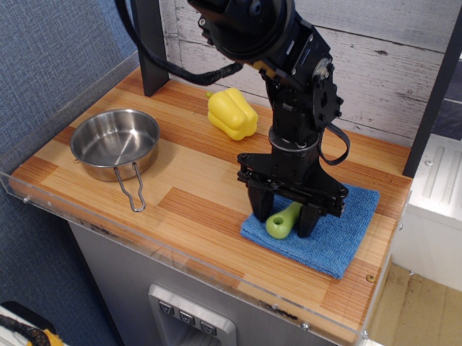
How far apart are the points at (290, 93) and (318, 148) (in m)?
0.073
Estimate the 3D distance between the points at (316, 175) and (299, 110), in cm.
8.3
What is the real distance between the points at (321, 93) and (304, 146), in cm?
5.0
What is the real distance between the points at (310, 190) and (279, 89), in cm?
9.0
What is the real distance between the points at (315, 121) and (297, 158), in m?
0.042
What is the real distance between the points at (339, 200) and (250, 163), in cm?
8.4
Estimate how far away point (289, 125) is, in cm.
33.1
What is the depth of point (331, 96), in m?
0.318
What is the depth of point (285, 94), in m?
0.331
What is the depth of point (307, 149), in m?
0.339
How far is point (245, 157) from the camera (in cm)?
39.8
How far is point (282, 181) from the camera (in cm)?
37.6
